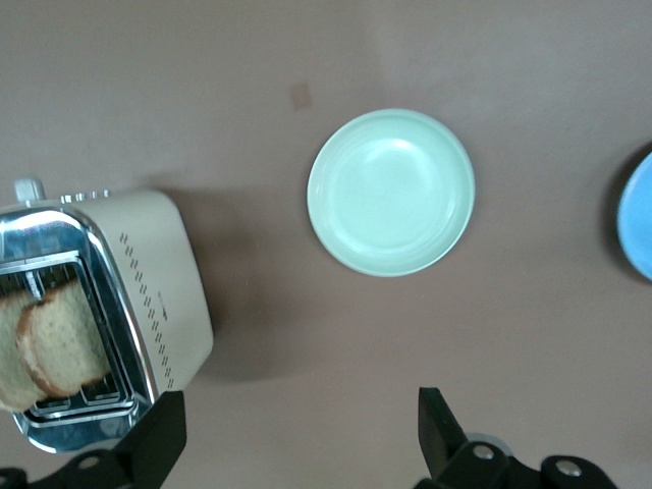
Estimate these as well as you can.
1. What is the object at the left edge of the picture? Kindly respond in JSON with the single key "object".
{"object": "toaster"}
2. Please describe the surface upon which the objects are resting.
The objects are resting on a plain, smooth, greyish-beige surface.
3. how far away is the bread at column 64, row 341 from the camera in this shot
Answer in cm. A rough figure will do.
Roughly 36 centimetres from the viewpoint.
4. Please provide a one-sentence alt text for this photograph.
An overhead view from a robotic gripper shows a toaster holding bread, a pale green plate and part of a blue round item on a plain surface.
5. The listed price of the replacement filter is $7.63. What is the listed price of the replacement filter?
The listed price of the replacement filter is $7.63.
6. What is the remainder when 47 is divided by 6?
The remainder when 47 is divided by 6 is 5.
